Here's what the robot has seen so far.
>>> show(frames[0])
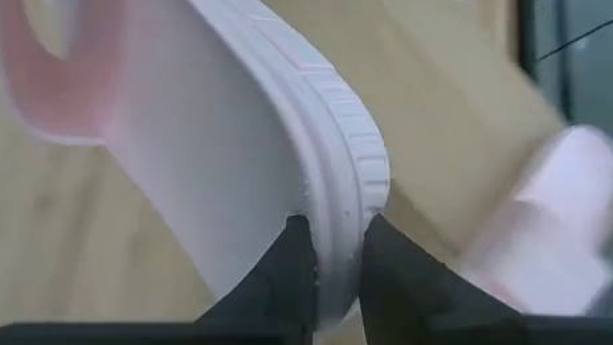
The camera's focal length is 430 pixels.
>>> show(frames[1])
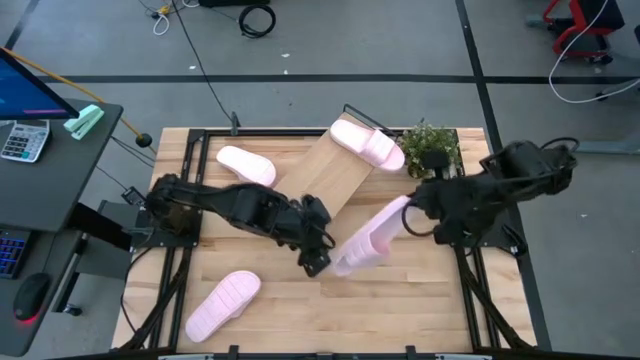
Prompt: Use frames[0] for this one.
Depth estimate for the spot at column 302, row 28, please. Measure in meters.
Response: 0.372 meters

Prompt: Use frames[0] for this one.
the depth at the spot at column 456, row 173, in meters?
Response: 0.391 meters

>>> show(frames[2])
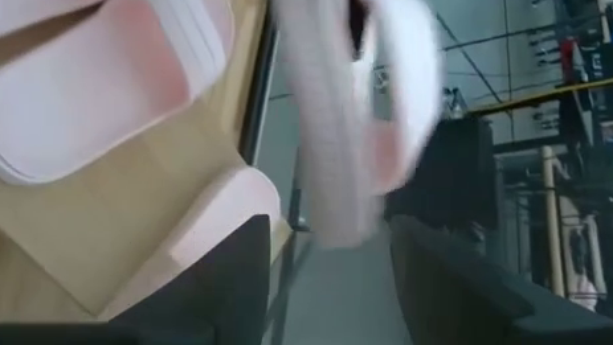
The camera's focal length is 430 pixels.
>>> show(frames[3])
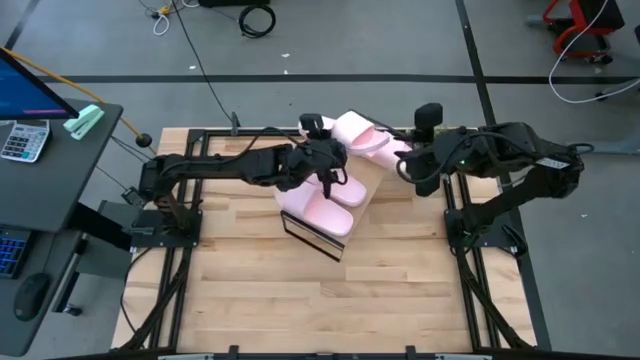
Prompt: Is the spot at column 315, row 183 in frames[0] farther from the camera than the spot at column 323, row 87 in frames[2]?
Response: No

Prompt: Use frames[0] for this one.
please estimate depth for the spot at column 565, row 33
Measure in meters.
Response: 1.914 meters

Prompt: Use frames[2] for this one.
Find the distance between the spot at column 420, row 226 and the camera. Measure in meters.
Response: 0.099 meters

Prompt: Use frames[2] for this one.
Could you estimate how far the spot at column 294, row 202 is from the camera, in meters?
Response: 1.966 meters

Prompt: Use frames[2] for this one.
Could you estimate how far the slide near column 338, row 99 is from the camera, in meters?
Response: 0.140 meters

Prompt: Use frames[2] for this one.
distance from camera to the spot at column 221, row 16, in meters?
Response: 0.384 meters

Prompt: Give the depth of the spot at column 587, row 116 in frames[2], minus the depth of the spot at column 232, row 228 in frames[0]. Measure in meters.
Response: 2.534 meters

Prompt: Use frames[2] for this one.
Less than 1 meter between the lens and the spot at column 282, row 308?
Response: No

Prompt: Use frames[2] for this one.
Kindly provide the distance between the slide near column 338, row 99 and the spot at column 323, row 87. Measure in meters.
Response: 0.006 meters

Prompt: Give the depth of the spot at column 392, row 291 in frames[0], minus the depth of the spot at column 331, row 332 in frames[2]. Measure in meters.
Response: -1.997 meters

